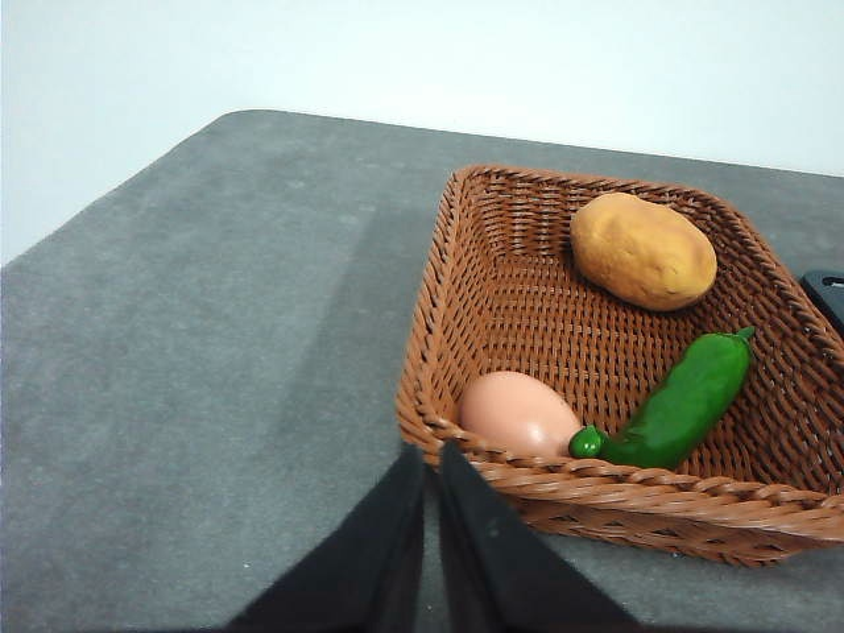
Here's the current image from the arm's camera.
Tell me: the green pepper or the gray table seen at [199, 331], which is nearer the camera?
the green pepper

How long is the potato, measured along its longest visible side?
9.0 cm

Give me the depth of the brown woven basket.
27.1 cm

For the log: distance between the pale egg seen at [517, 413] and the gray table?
19.8 cm

